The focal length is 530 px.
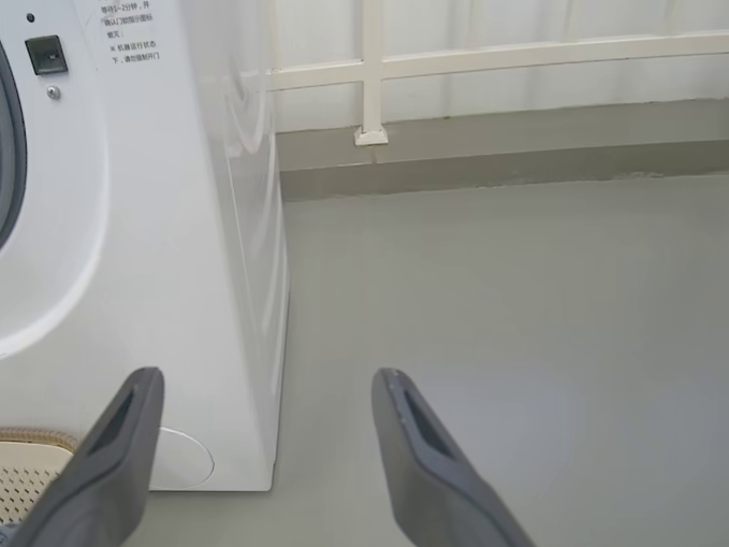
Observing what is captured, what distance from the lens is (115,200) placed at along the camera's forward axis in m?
0.33

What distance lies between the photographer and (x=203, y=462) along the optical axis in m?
0.49

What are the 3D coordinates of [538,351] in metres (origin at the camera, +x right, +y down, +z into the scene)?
(0.218, 0.103, 0.743)

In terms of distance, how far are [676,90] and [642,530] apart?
101.1cm

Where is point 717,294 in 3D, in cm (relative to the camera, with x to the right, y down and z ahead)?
(48.3, 3.2, 84.6)

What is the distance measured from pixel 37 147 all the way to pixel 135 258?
3.85 inches

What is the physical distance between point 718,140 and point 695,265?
1.179ft

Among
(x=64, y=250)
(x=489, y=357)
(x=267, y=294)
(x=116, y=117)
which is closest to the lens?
(x=116, y=117)

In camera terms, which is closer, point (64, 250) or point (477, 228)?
point (64, 250)

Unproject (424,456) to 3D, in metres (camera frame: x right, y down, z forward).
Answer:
(0.009, 0.029, 0.086)

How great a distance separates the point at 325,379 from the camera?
69.2cm

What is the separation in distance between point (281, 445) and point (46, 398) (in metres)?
0.27

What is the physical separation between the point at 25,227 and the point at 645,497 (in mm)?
613

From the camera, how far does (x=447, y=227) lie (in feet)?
3.35

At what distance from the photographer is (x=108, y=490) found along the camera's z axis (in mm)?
65

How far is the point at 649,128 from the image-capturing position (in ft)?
3.85

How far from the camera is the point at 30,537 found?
0.178 feet

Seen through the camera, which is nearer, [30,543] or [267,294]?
[30,543]

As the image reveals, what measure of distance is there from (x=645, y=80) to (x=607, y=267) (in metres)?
0.54

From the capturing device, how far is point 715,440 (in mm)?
628

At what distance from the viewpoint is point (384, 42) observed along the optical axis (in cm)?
108.4

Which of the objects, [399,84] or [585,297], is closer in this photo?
[585,297]

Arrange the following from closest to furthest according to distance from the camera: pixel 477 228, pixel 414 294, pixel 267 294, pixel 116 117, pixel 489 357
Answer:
pixel 116 117
pixel 267 294
pixel 489 357
pixel 414 294
pixel 477 228
